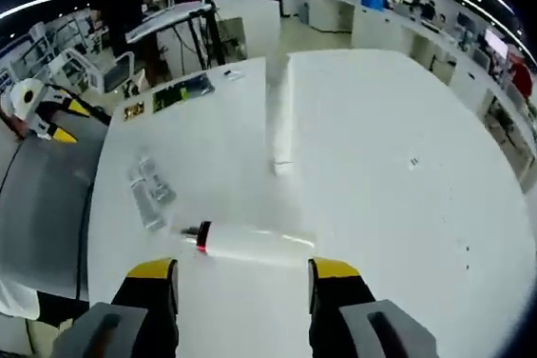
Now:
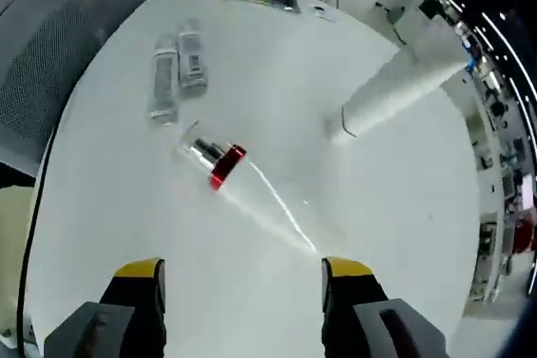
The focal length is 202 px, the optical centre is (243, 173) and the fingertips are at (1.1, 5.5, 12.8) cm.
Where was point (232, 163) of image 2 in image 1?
[206, 233]
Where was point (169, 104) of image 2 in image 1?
[155, 215]
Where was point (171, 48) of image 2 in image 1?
[138, 176]
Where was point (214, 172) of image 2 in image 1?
[198, 244]
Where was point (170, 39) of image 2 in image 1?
[135, 169]
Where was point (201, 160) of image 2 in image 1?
[188, 240]
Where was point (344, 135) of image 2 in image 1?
[281, 166]
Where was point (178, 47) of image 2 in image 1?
[142, 173]
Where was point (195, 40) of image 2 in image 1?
[150, 163]
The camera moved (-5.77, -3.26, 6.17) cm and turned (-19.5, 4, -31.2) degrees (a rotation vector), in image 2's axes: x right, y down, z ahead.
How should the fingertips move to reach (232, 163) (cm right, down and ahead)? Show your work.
Same point in image 1: (206, 233)
Lens distortion: too large to triangulate
Depth ≈ 16.6 cm
Right of the camera = (x - centre x) × depth / focal length = (232 - 243) × 16.6 / 202 = -0.9 cm
Down from the camera = (y - centre y) × depth / focal length = (163 - 173) × 16.6 / 202 = -0.8 cm
From the fingertips = (right, down, depth) - fingertips = (-0.9, -0.8, 16.6) - (1.1, 5.5, 12.8) = (-2.0, -6.3, 3.8) cm
Would closing now pinch that exact spot? no
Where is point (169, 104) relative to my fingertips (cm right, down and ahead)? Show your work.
Same point in image 1: (155, 215)
Lens distortion: too large to triangulate
Depth ≈ 16.9 cm
Right of the camera ≈ -6.8 cm
Down from the camera ≈ -6.4 cm
From the fingertips = (right, down, depth) - fingertips = (-6.8, -6.4, 16.9) - (1.1, 5.5, 12.8) = (-7.9, -11.9, 4.1) cm
Would closing now pinch that exact spot? no
